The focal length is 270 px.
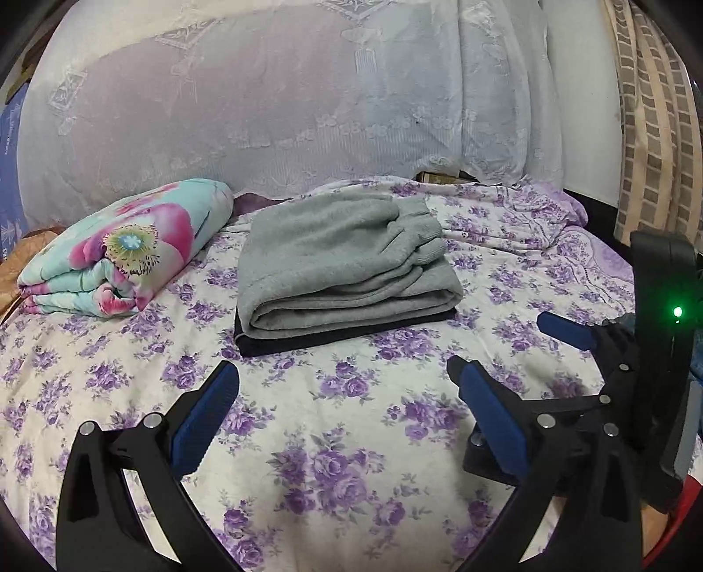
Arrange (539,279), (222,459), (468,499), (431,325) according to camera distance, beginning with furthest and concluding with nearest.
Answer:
1. (539,279)
2. (431,325)
3. (222,459)
4. (468,499)

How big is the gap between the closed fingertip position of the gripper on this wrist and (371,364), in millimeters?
123

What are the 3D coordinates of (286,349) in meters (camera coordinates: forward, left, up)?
(0.265, 0.064, -0.062)

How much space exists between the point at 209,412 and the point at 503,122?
33.47 inches

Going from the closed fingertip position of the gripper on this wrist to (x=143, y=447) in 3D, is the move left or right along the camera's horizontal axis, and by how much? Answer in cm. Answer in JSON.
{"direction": "left", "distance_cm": 6.0}

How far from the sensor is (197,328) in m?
0.280

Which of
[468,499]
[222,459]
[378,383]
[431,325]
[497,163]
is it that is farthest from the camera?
[497,163]

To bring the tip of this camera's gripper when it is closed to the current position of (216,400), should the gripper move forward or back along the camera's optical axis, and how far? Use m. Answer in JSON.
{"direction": "back", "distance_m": 0.041}

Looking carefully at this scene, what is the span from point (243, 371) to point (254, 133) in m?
0.576

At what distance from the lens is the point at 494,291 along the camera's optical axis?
368 millimetres

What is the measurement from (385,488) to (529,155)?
0.924 m

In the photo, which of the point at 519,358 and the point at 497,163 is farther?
the point at 497,163

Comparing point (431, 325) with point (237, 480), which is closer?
point (237, 480)

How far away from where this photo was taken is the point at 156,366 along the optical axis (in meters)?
0.217

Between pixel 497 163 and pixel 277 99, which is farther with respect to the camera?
pixel 497 163

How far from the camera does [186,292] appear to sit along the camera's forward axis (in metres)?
0.341

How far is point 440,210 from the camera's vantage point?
55.0 cm

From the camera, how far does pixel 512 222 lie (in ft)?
1.830

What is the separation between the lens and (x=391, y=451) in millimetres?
166

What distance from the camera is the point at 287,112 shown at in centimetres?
54.1

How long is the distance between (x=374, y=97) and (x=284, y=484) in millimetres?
700

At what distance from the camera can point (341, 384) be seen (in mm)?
225

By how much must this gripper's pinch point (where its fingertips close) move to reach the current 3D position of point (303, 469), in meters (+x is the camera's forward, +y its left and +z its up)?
(0.023, 0.031, -0.090)

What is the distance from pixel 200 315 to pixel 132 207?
12.39 inches

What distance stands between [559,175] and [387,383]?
919mm

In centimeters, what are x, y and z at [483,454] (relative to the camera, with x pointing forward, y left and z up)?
(8.7, -5.6, -6.9)

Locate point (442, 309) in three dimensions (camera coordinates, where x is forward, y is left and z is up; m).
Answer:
(0.301, -0.108, -0.024)
